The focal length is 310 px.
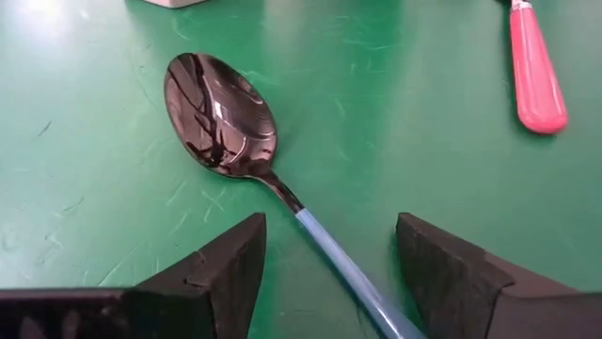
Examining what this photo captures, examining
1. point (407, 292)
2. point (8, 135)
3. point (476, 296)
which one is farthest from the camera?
point (8, 135)

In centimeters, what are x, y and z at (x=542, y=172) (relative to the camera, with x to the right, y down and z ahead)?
(10.2, 0.0, 12.8)

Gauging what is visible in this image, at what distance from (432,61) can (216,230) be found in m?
0.154

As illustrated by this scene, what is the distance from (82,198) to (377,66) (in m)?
0.167

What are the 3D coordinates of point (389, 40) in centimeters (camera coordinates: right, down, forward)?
(5.6, -8.5, 19.6)

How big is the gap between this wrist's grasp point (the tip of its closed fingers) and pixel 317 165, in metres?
0.036

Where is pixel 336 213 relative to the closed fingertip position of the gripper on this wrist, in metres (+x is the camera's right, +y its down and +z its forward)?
(0.003, -0.003, 0.012)

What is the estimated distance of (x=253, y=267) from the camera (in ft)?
0.286

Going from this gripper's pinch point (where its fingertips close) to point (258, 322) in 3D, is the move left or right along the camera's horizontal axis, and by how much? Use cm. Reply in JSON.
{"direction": "left", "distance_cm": 2.5}

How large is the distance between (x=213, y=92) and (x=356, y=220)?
8.2 centimetres

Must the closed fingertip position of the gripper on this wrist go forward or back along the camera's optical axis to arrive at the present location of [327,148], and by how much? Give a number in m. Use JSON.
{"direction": "forward", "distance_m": 0.034}

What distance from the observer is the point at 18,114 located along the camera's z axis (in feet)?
0.565

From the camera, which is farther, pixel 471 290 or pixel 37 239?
pixel 37 239

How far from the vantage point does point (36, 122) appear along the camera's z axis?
167 millimetres

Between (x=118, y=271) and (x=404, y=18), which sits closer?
(x=118, y=271)

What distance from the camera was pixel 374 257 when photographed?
110mm

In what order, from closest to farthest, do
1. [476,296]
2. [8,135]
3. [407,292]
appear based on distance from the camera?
1. [476,296]
2. [407,292]
3. [8,135]

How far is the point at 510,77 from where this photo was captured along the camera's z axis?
0.550 feet

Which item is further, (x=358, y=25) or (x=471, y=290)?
(x=358, y=25)

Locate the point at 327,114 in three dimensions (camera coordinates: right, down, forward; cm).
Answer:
(1.2, -3.0, 15.7)

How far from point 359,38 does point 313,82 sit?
0.055 metres

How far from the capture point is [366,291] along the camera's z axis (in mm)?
100

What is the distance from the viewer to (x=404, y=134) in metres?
0.146

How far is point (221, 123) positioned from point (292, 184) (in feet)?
0.131

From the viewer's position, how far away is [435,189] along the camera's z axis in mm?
126

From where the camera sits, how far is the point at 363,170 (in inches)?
5.29

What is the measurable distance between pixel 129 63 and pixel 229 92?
10.8cm
